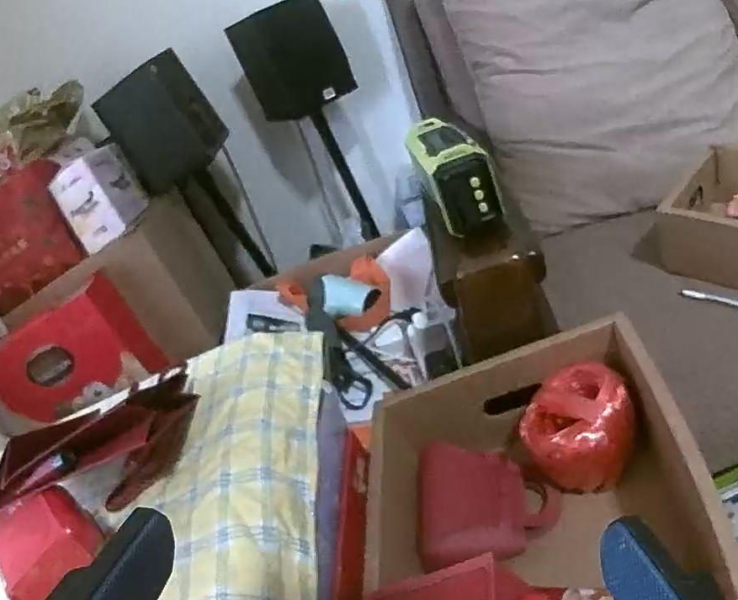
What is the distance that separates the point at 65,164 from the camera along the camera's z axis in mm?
781

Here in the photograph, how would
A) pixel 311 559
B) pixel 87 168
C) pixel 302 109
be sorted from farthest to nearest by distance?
pixel 302 109 > pixel 87 168 > pixel 311 559

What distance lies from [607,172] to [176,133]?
0.705m

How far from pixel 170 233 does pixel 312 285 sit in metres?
0.294

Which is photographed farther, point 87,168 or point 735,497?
point 87,168

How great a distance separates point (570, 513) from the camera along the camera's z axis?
39.6cm

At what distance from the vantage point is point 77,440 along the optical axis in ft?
0.957

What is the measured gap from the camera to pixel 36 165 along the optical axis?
758 mm

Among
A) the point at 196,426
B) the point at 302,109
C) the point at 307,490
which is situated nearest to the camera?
the point at 307,490

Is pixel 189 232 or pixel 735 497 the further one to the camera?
pixel 189 232

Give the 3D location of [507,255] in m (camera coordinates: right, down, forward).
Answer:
(0.121, -0.041, 0.446)

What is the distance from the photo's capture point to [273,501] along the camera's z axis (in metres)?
0.303

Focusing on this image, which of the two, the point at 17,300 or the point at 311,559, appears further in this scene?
the point at 17,300

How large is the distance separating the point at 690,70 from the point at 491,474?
73.2cm

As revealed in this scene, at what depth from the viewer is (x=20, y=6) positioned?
876 mm

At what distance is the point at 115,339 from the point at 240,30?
586mm

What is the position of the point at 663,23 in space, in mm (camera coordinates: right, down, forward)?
(482, -484, 681)

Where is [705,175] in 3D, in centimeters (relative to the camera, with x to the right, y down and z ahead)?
(47.4, -19.3, 61.4)

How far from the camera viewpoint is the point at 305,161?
115.2 cm

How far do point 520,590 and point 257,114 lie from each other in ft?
3.548

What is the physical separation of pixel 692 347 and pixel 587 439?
22.0 cm

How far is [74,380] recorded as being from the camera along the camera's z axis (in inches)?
31.34

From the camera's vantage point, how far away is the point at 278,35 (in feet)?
2.719
